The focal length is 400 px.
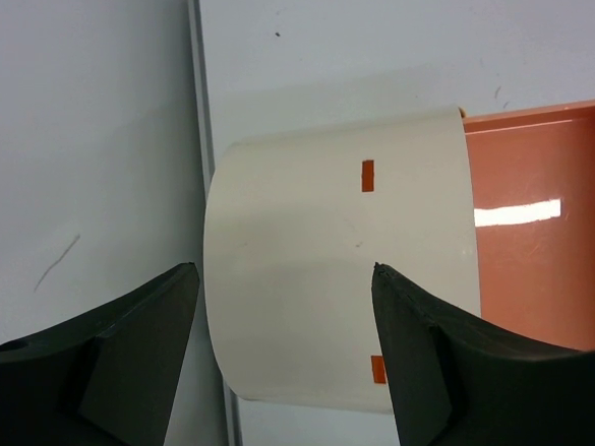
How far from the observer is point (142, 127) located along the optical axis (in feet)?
1.717

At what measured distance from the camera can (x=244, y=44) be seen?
1.701ft

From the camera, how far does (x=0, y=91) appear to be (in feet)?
1.150

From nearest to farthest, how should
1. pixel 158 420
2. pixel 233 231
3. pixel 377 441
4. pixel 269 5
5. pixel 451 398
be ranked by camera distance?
1. pixel 451 398
2. pixel 158 420
3. pixel 233 231
4. pixel 377 441
5. pixel 269 5

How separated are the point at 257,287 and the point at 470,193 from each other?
0.435 ft

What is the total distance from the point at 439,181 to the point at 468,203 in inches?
0.77

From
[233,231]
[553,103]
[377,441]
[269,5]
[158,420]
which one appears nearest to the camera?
[158,420]

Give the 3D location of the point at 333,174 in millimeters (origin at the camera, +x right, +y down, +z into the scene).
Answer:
(22, -30, 243)

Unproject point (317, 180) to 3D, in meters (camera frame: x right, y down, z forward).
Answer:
(0.012, -0.026, 0.245)

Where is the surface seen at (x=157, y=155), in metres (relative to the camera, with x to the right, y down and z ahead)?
(-0.192, -0.092, 0.543)

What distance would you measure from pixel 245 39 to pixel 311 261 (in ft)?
1.298

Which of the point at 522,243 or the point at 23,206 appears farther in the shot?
the point at 23,206

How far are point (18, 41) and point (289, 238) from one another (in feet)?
1.116

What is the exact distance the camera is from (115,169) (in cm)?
47.3

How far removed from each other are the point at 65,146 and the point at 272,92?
0.245 metres

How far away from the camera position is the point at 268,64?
0.509 metres

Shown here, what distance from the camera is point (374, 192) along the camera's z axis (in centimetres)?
22.9

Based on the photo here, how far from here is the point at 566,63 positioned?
1.354 ft

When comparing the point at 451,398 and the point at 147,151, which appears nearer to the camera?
the point at 451,398

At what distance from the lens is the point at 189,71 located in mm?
629

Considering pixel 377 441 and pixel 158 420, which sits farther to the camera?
pixel 377 441

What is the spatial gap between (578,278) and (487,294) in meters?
0.054

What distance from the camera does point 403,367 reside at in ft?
0.353
